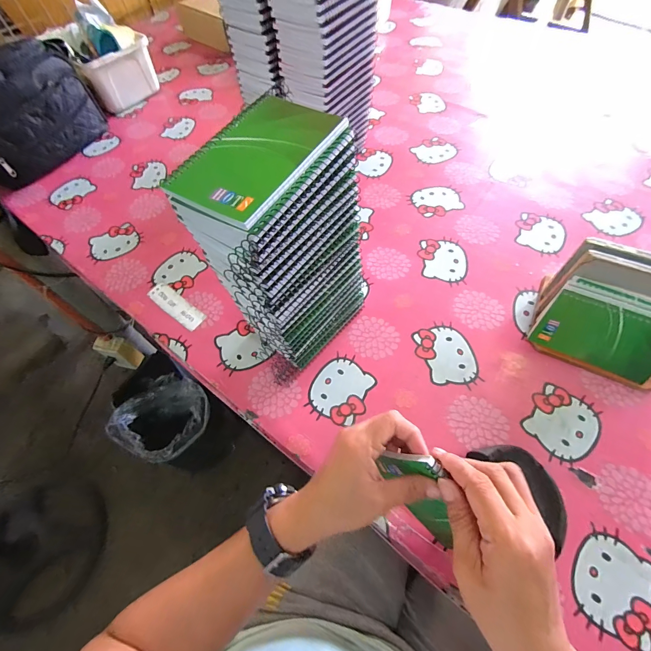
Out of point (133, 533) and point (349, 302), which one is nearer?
point (349, 302)

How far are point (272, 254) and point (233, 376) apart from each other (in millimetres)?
236

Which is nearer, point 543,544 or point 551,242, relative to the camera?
point 543,544

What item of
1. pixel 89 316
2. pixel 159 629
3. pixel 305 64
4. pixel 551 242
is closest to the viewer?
pixel 159 629

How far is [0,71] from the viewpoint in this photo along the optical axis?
574mm

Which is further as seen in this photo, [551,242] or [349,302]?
[551,242]

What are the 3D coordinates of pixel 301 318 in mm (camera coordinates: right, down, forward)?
(-26, -7, 356)

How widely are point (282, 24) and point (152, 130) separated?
0.42 metres

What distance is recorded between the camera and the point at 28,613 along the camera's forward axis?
1.03 meters

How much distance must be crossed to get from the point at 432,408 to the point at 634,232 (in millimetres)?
445

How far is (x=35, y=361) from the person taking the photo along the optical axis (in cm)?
149.8

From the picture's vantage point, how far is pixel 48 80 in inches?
23.75

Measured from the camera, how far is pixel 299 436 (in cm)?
39.4

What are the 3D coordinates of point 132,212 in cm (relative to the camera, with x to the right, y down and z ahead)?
(-34.9, -20.4, 60.0)

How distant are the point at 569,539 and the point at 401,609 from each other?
0.814ft

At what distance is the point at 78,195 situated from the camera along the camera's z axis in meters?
0.63

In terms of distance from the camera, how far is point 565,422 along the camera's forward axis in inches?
15.13

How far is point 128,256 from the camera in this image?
0.55 m

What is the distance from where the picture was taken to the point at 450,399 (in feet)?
1.33

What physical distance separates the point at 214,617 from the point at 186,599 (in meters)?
0.03

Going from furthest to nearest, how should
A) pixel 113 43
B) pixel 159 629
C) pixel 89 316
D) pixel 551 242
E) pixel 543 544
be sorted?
1. pixel 89 316
2. pixel 113 43
3. pixel 551 242
4. pixel 159 629
5. pixel 543 544

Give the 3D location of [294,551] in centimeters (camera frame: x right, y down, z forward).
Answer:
(-2.5, 17.8, 26.2)
